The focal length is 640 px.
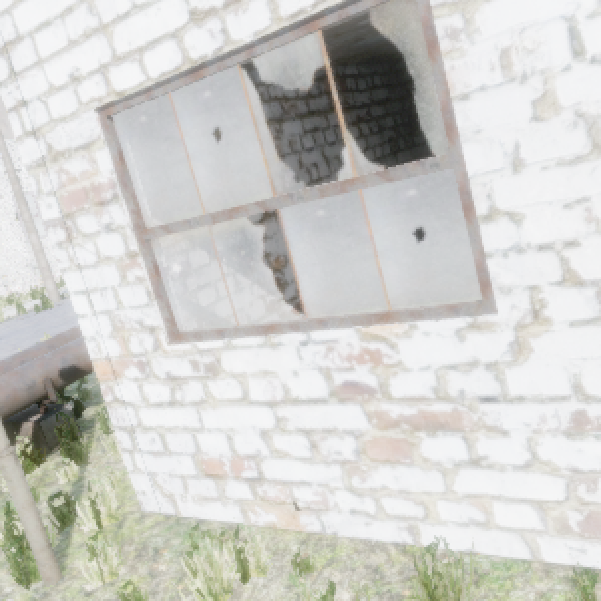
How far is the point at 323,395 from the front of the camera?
4979 millimetres

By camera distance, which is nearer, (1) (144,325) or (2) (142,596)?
(2) (142,596)

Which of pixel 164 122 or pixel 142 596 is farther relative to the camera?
pixel 164 122

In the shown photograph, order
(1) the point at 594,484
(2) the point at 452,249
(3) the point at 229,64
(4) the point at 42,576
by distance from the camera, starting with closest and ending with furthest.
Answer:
(1) the point at 594,484 < (3) the point at 229,64 < (4) the point at 42,576 < (2) the point at 452,249

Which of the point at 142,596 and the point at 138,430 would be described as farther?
the point at 138,430

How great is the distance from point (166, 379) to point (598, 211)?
3.80 meters

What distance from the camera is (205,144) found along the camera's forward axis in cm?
768

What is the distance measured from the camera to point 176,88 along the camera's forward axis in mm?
4795

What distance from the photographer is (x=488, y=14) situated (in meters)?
3.58

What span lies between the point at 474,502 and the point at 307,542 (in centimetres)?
152

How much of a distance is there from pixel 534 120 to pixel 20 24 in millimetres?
4294

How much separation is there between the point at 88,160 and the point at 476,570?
445 cm

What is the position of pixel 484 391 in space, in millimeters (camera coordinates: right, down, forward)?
(1199, 592, 4323)

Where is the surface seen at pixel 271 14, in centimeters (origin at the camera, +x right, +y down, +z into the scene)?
(-21, -190, 418)

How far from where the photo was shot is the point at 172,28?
4.58 metres

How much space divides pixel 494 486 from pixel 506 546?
0.47m

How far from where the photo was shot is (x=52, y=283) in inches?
1040

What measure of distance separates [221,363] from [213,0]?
2.82 meters

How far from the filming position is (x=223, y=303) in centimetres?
764

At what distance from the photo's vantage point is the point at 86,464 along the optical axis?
27.1 feet

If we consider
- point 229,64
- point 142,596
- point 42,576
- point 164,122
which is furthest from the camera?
point 164,122

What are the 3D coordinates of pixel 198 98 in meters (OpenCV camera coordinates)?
(-1.27, -2.47, 7.64)

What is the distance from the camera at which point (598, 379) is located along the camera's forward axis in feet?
13.0
